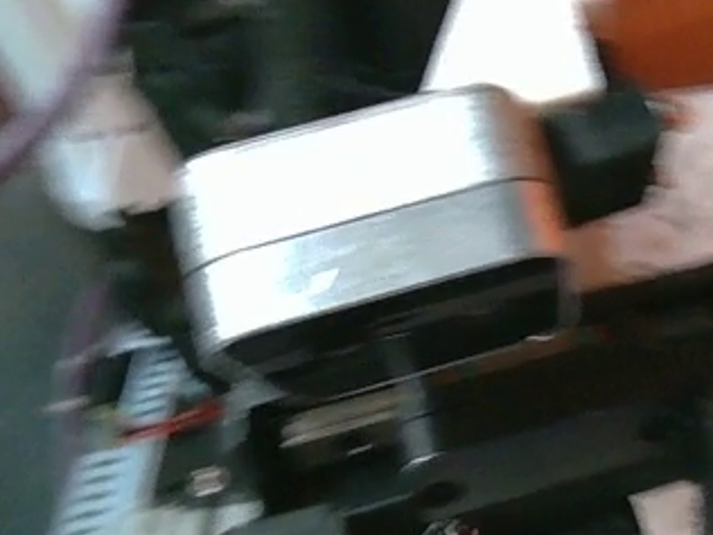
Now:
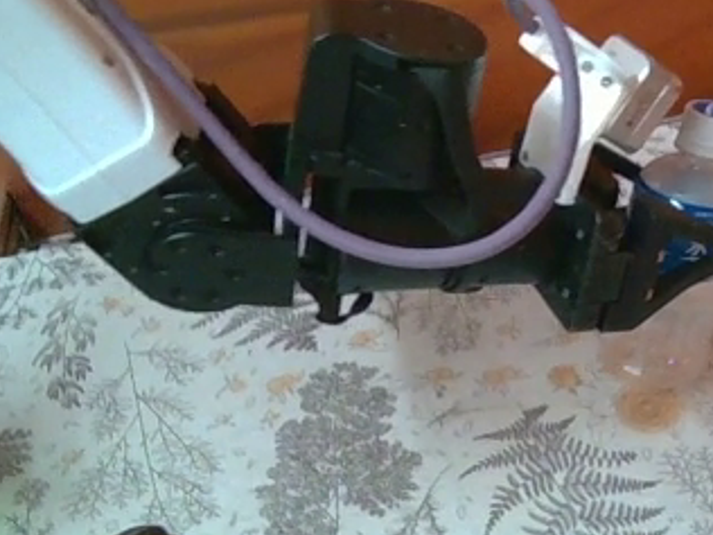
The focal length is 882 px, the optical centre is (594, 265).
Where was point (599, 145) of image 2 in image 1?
moved
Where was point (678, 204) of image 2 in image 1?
moved
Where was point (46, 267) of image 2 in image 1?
hidden
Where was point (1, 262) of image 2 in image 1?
hidden
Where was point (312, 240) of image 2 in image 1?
moved
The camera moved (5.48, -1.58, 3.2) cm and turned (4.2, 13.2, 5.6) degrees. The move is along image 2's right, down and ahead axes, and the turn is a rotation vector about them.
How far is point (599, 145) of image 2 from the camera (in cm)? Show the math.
Match in image 1: it moved, so can't triangulate
Estimated depth ≈ 39.2 cm
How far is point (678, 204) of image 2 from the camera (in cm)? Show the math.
Match in image 1: it moved, so can't triangulate
Estimated depth ≈ 44.1 cm
